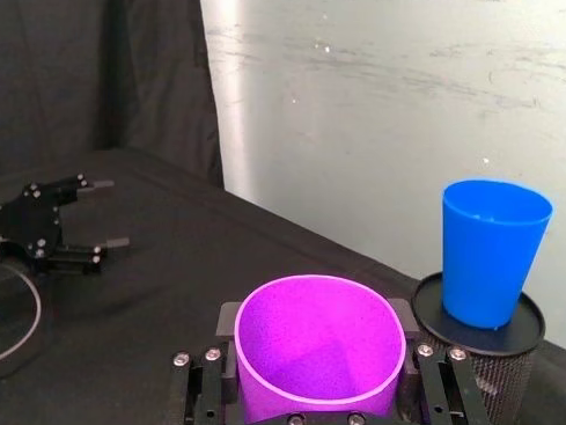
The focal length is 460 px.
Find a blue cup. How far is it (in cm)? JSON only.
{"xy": [485, 232], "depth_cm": 25.9}
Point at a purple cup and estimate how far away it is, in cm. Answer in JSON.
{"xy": [318, 339], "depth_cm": 16.7}
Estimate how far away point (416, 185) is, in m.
0.801
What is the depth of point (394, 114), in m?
0.791
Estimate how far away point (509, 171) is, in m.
0.681
